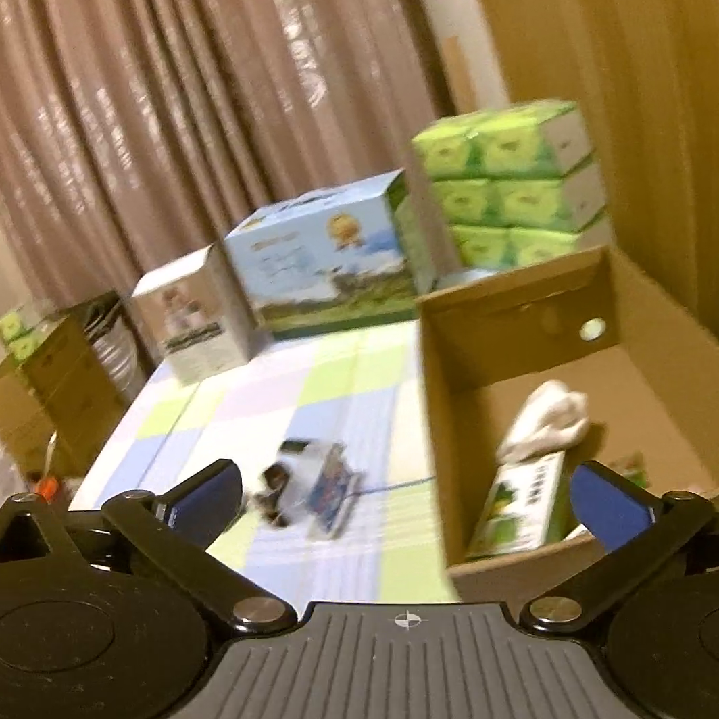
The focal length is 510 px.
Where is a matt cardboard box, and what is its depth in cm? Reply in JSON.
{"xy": [319, 261], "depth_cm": 73.3}
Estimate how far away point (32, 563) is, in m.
0.054
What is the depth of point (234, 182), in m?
1.511
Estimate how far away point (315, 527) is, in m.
0.467
